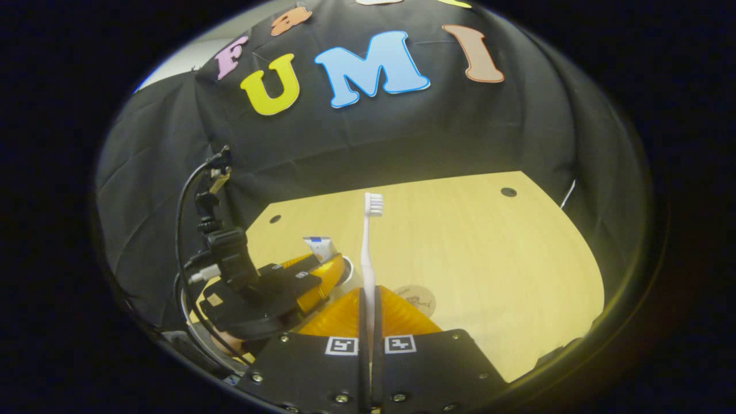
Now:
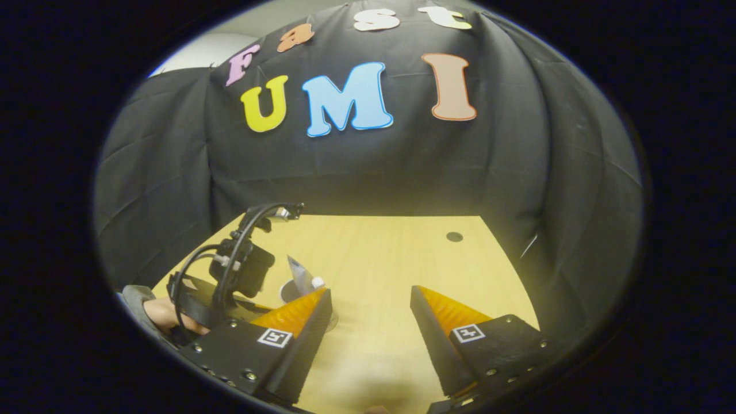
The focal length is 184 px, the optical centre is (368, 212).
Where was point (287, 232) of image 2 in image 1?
[332, 212]
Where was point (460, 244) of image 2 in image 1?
[516, 199]
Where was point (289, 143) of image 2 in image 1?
[310, 119]
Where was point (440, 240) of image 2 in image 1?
[497, 196]
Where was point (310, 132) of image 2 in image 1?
[335, 103]
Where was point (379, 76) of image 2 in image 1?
[404, 42]
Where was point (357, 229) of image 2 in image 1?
[412, 196]
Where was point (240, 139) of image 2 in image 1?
[249, 127]
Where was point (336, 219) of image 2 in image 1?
[383, 191]
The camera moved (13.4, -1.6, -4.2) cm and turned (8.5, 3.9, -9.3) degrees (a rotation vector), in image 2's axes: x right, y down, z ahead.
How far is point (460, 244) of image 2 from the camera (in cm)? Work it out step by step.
In image 1: (516, 199)
Lens distortion: too large to triangulate
Depth by eye ≈ 46.6 cm
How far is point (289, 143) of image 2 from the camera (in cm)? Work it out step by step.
In image 1: (310, 119)
Lens distortion: too large to triangulate
Depth by eye ≈ 66.9 cm
